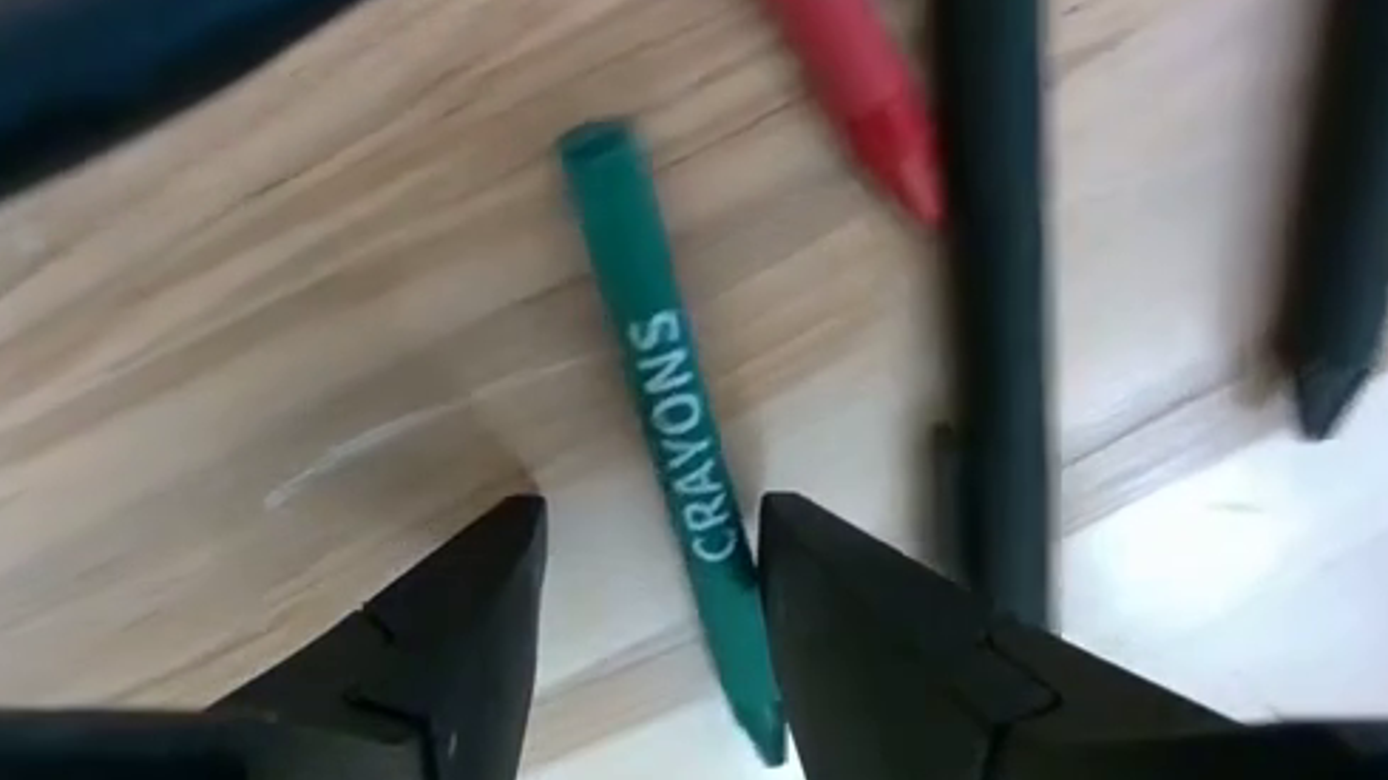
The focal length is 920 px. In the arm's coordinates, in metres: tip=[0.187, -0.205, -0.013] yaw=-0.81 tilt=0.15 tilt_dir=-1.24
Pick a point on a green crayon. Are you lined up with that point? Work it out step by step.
Green crayon: at (665, 415)
Where the gripper would land: (653, 540)
Error right in the image ≈ 0.000 m
Error up in the image ≈ 0.018 m
Image right, in the arm's axes = (cos(yaw), sin(yaw)) = (cos(-0.81), sin(-0.81)) = (0.689, -0.724)
Image up, in the arm's axes = (-sin(yaw), cos(yaw)) = (0.724, 0.689)
Move = error right · image right + error up · image up = 0.000 · (0.689, -0.724) + 0.018 · (0.724, 0.689) = (0.013, 0.012) m
Target = tip + move = (0.187, -0.205) + (0.013, 0.012) = (0.200, -0.193) m
Distance to move = √(0.013² + 0.012²) = 0.018 m
Lined up (within 0.02 m)? 0.018 < 0.02, so yes
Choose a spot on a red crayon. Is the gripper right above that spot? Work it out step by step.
Red crayon: at (818, 18)
Where the gripper would land: (653, 540)
Error right in the image ≈ 0.013 m
Error up in the image ≈ 0.058 m
Image right, in the arm's axes = (cos(yaw), sin(yaw)) = (cos(-0.81), sin(-0.81)) = (0.689, -0.724)
Image up, in the arm's axes = (-sin(yaw), cos(yaw)) = (0.724, 0.689)
Move = error right · image right + error up · image up = 0.013 · (0.689, -0.724) + 0.058 · (0.724, 0.689) = (0.051, 0.031) m
Target = tip + move = (0.187, -0.205) + (0.051, 0.031) = (0.238, -0.174) m
Distance to move = √(0.051² + 0.031²) = 0.060 m
Lined up (within 0.02 m)? 0.060 ≥ 0.02, so no
